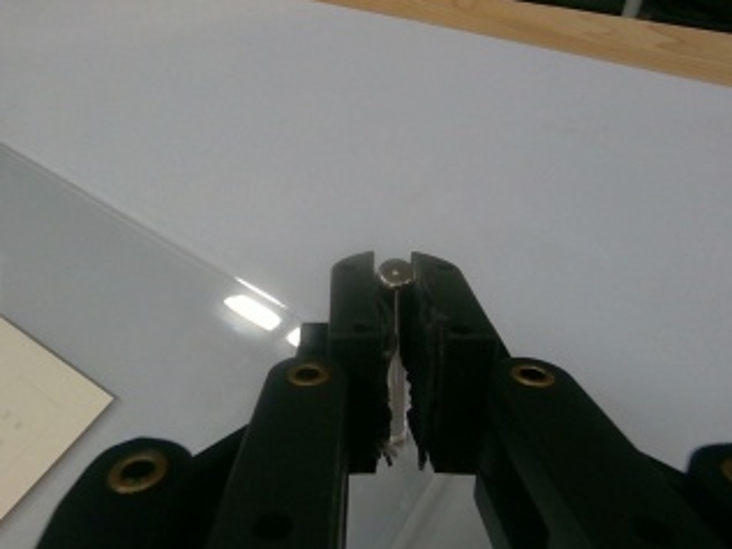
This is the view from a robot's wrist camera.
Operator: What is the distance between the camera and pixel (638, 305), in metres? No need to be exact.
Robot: Around 0.16 m.
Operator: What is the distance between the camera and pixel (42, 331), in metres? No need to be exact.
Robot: Around 0.17 m.
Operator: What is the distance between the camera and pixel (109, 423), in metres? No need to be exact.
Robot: Around 0.14 m.
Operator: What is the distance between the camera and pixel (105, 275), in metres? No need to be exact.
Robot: Around 0.18 m.
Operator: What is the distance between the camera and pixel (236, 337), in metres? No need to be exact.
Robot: Around 0.16 m.
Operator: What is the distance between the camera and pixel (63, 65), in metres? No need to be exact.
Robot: Around 0.29 m.
